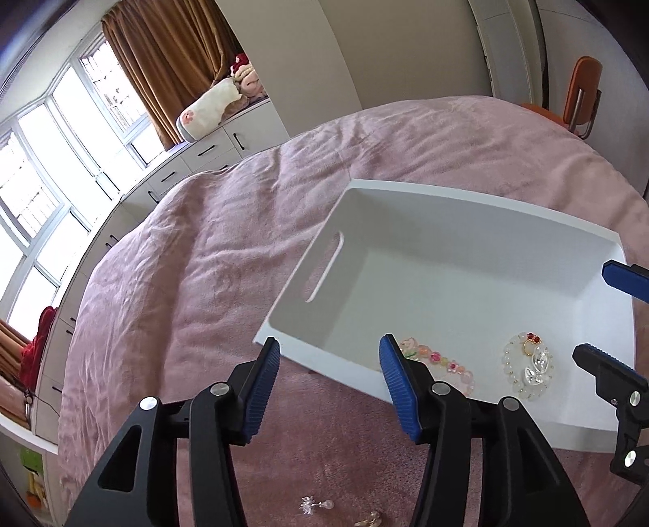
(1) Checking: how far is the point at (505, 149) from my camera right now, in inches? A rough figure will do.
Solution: The depth is 13 inches.
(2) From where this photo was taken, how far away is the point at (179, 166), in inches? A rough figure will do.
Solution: 53 inches from the camera.
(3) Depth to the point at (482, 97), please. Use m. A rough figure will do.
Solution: 0.47 metres or so.
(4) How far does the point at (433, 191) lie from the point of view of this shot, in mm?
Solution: About 198 millimetres.
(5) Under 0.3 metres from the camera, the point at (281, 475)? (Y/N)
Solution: Y
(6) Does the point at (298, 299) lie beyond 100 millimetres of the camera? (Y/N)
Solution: Y
